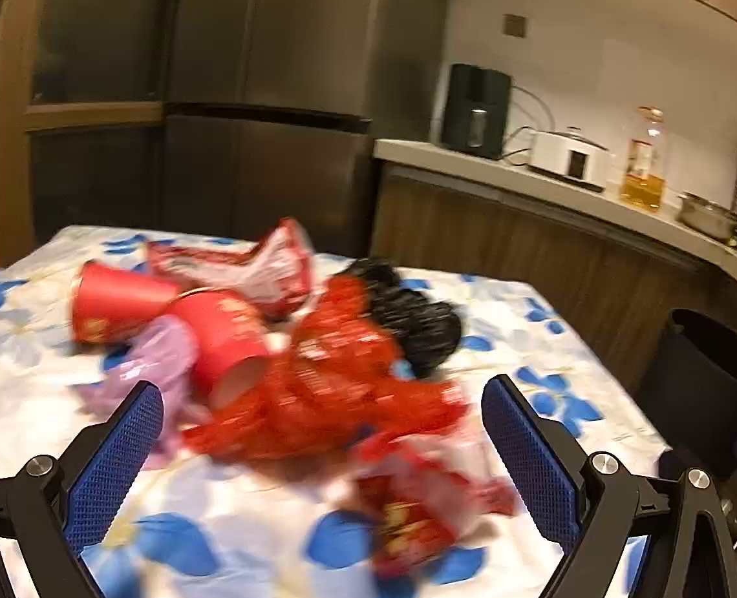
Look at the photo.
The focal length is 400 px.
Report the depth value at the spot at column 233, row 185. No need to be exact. The camera is 41 in from the spot at column 233, row 185.
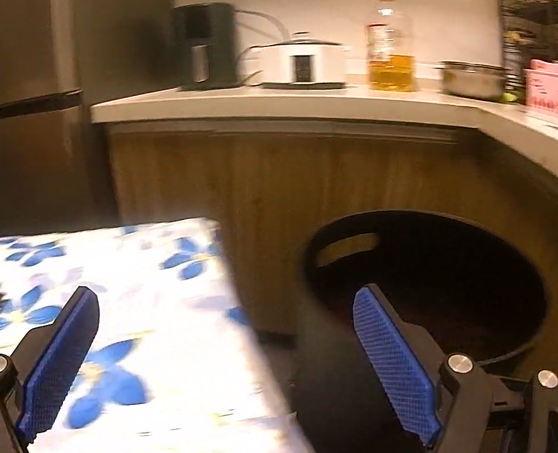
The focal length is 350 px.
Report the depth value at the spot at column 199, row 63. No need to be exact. The camera is 39 in from the spot at column 199, row 63.
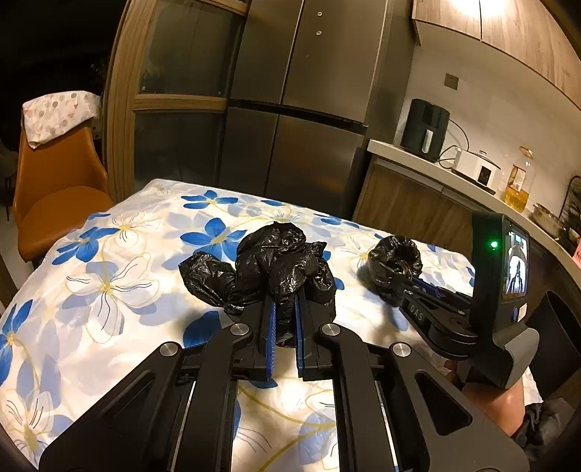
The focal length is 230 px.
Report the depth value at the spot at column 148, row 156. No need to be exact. The camera is 34 in from the spot at column 148, row 156.
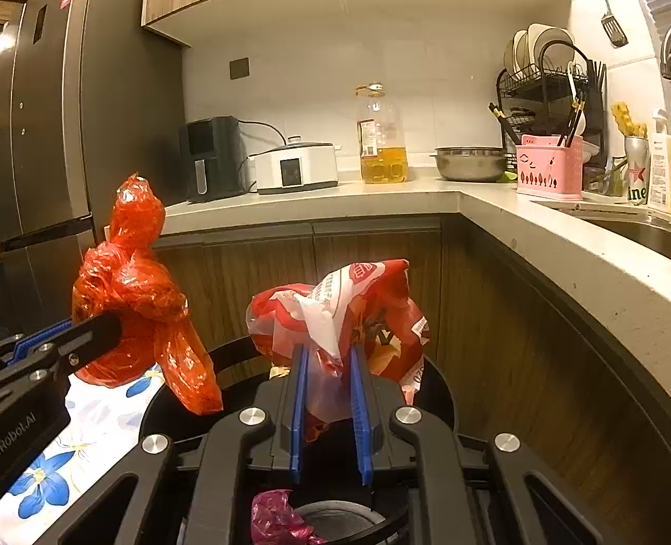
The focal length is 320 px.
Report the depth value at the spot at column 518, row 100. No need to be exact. The camera is 39 in from the spot at column 518, row 100.
